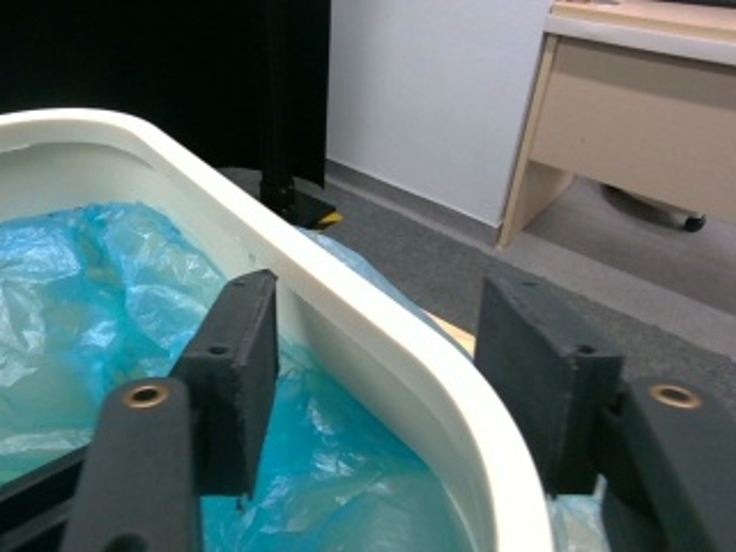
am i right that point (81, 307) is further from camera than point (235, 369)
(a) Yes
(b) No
(a)

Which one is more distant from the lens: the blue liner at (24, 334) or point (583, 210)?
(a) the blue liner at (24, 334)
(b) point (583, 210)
(b)

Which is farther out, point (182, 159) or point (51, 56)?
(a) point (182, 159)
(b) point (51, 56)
(b)

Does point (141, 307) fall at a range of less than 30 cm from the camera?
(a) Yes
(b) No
(a)

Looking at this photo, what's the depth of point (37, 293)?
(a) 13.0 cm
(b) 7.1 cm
(a)

